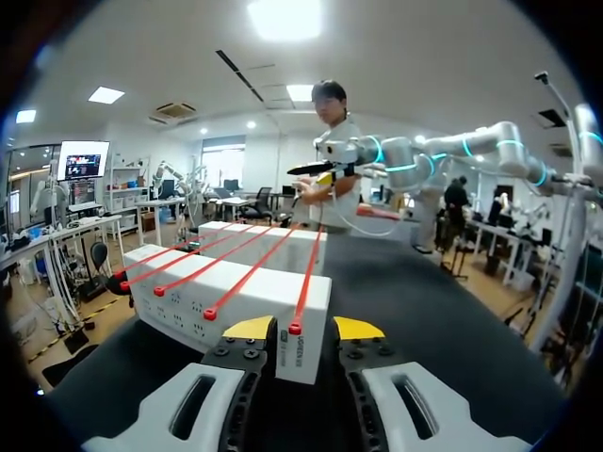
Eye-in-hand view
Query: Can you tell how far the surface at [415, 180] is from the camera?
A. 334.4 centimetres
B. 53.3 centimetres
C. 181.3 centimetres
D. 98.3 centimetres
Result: B
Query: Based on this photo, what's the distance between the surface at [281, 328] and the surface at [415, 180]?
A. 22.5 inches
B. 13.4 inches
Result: A
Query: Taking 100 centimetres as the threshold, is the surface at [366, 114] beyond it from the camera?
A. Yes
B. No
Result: A
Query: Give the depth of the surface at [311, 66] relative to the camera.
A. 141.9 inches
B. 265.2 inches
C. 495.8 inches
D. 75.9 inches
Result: D
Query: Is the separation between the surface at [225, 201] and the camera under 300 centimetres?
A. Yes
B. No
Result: A
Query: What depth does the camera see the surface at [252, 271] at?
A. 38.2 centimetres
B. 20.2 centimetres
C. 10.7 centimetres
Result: B
